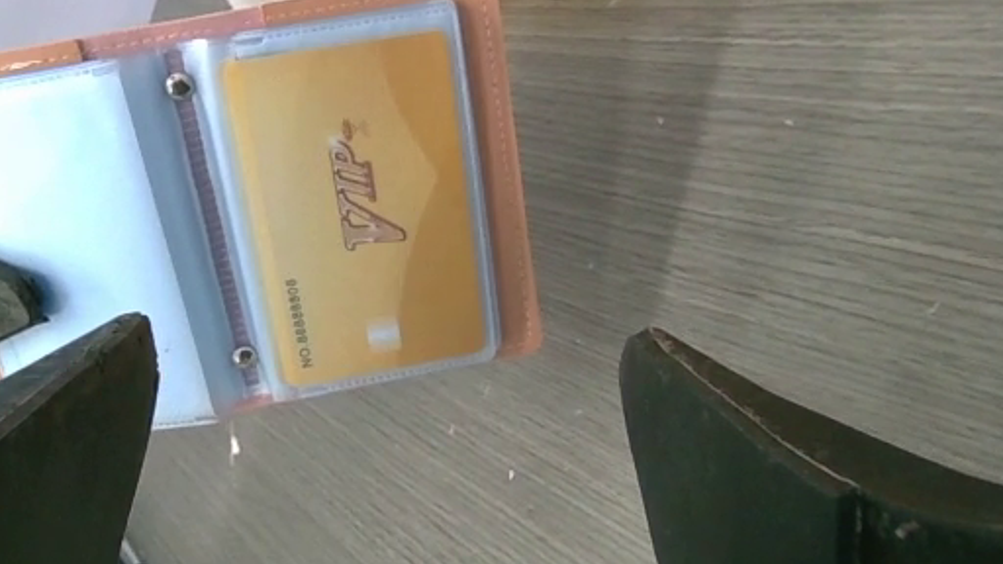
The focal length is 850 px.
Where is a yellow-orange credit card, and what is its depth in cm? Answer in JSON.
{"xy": [345, 116], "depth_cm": 20.1}
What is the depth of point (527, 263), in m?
0.221
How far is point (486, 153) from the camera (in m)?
0.210
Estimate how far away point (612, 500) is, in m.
0.264
